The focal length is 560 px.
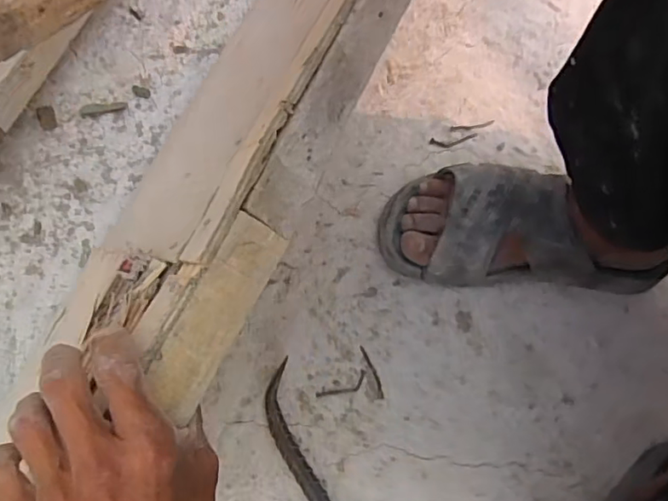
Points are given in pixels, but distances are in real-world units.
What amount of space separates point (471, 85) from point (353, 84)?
0.263 m

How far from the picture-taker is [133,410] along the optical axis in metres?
0.246

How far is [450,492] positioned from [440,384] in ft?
0.294

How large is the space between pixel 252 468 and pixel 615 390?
0.335 m

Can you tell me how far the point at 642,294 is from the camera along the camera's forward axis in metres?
0.571

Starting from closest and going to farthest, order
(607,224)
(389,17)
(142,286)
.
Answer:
1. (142,286)
2. (389,17)
3. (607,224)

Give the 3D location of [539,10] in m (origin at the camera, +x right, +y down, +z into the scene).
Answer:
(0.216, -0.259, 0.636)

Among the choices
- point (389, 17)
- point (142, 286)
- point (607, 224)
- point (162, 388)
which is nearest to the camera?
point (162, 388)

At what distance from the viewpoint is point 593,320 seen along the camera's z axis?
1.843 ft

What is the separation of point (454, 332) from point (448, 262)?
2.75 inches

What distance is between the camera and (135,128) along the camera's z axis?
0.520 metres

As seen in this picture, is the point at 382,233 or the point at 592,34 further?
the point at 382,233

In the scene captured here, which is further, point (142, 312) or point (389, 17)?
point (389, 17)

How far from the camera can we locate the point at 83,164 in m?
0.502

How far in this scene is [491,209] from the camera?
1.656ft

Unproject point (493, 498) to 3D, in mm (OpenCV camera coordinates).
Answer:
(133, 211, 499)

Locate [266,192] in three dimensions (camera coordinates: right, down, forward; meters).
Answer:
(-0.041, -0.035, 0.326)

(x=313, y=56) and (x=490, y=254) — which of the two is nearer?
(x=313, y=56)

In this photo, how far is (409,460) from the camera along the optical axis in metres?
0.491

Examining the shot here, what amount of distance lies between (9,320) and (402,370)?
353 mm

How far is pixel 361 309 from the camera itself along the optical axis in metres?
0.515

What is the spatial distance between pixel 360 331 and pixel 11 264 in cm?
32.4

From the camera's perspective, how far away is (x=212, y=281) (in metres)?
0.304
